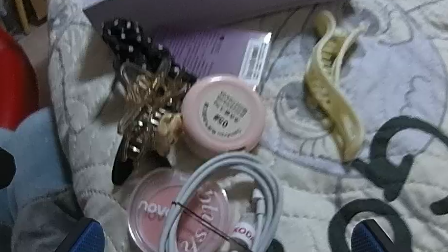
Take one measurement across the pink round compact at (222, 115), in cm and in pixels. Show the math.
True size ~ 4.7 cm
Edges: (182, 117), (265, 114)
Apparent size = sqrt((265 - 182)**2 + (117 - 114)**2) = 83 px
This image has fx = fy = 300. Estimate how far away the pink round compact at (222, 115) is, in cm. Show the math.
Distance = focal length * true size / apparent size = 300 * 4.7 / 83 = 17.0 cm
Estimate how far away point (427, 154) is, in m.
0.150
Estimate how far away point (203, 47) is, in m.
0.211
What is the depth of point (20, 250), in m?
0.214
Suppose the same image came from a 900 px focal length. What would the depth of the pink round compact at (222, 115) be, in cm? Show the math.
Distance = focal length * true size / apparent size = 900 * 4.7 / 83 = 51.0 cm
